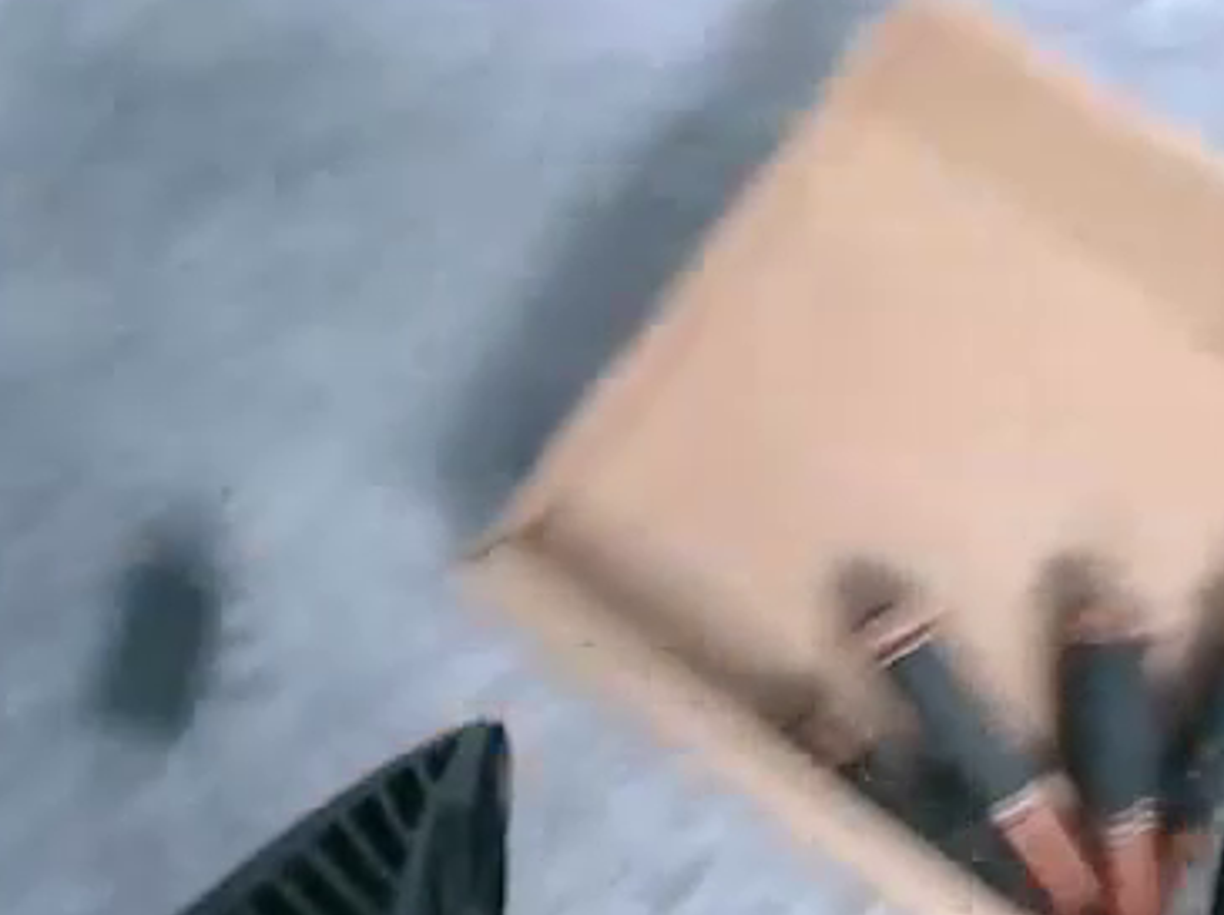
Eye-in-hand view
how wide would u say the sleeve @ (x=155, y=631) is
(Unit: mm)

approx. 21mm

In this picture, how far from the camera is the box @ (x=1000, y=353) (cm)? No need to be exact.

approx. 33cm

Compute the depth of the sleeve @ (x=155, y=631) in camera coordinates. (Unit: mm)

approx. 294mm

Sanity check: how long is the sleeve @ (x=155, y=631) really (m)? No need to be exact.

approx. 0.04m

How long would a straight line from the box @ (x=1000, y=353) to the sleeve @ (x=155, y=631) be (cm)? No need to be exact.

approx. 18cm

